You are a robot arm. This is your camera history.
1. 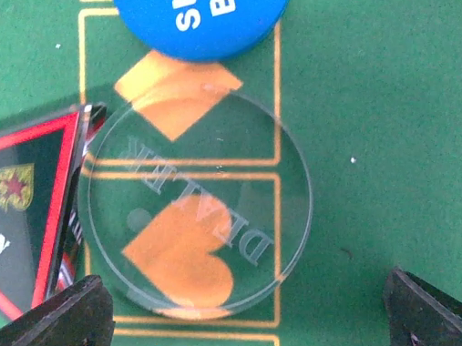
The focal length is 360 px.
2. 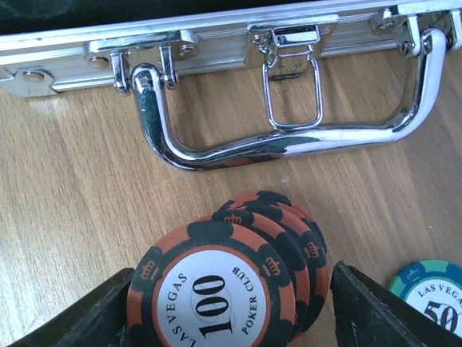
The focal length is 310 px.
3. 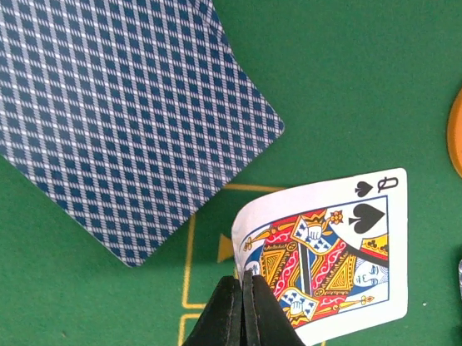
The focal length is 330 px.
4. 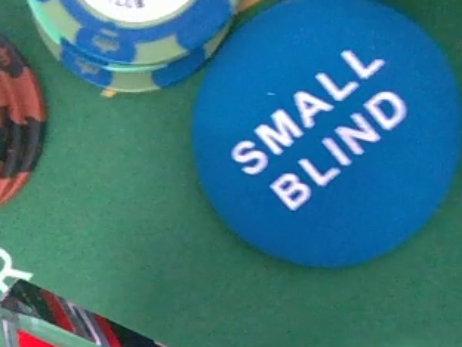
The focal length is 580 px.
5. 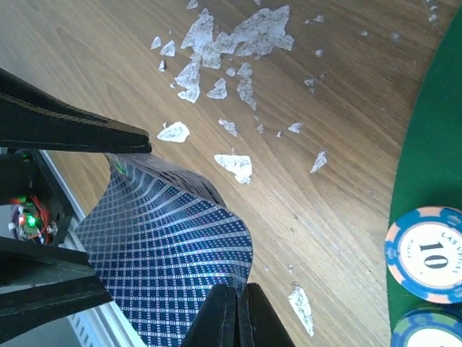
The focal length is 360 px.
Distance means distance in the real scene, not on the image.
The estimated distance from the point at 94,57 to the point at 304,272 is 0.28 m.
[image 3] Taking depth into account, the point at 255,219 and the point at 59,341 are 0.07 m apart.
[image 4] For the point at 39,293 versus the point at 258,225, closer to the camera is the point at 39,293.
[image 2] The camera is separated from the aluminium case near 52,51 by 0.10 m.
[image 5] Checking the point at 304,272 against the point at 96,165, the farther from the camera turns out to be the point at 96,165.
